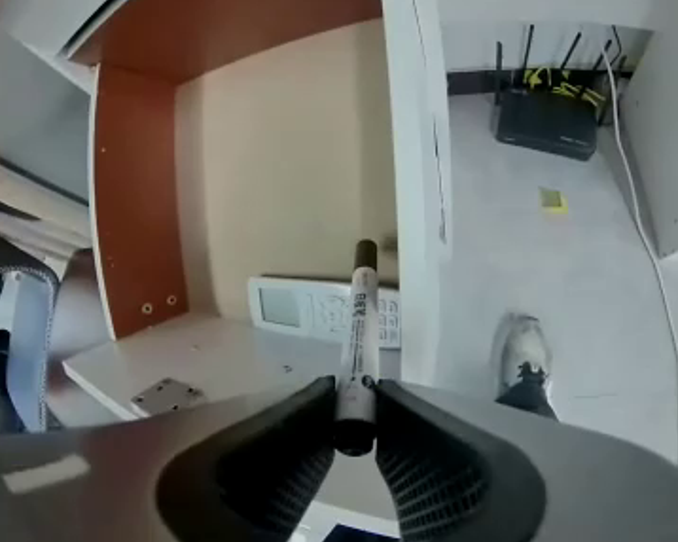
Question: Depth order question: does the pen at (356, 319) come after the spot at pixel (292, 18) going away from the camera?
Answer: no

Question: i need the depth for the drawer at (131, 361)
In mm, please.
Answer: approximately 205 mm

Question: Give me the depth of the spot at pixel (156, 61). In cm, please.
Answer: approximately 20.7 cm

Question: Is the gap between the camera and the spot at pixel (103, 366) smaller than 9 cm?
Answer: no

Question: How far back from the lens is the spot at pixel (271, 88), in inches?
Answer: approximately 8.9 in

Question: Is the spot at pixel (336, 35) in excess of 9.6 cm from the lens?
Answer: yes

